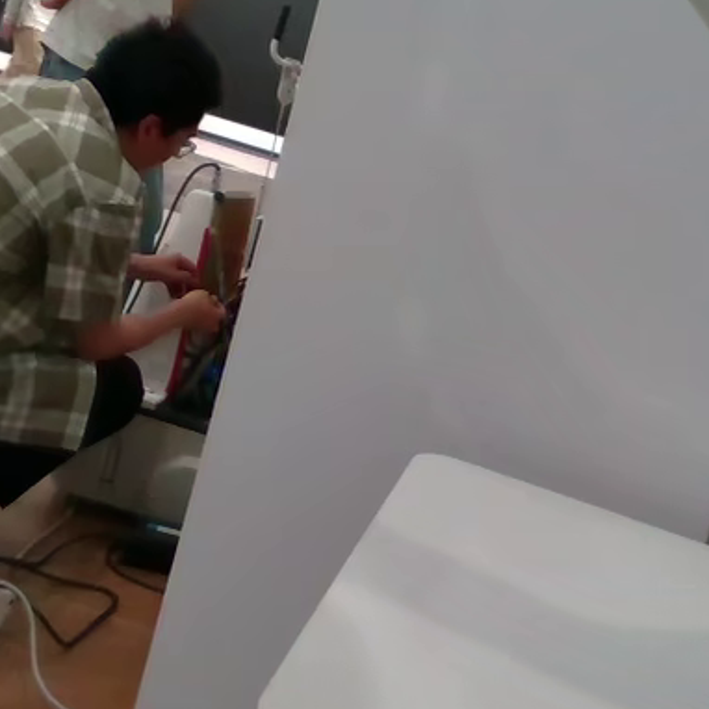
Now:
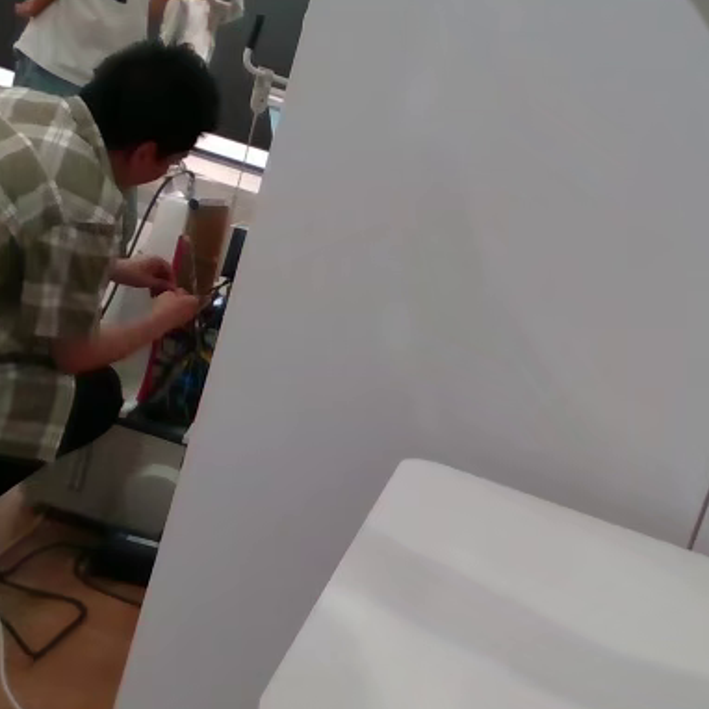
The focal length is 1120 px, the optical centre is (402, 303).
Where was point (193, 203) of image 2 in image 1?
[219, 195]
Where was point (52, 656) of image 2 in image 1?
[84, 644]
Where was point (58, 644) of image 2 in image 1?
[90, 633]
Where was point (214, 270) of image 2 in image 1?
[241, 262]
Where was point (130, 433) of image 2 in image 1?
[154, 423]
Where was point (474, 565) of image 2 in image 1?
[484, 559]
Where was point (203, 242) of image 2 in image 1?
[229, 234]
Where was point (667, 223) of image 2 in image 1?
[681, 213]
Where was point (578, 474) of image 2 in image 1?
[593, 466]
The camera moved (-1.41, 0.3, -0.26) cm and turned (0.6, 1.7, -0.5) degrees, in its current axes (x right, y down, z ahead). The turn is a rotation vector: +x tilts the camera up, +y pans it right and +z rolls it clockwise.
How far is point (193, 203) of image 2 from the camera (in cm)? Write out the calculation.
Match in image 1: (219, 195)
Lens distortion: small
Without the rotation = (219, 195) rotated by (-0.6, -1.7, 0.5) degrees = (186, 205)
Disparity in x = 186 − 193 = -7 px, too small to triangulate
Depth ≈ 218.8 cm
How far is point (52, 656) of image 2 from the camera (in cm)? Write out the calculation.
Match in image 1: (84, 644)
Lens distortion: small
Without the rotation = (84, 644) rotated by (-0.6, -1.7, 0.5) degrees = (44, 657)
Disparity in x = 44 − 52 = -8 px, too small to triangulate
Depth ≈ 178.1 cm
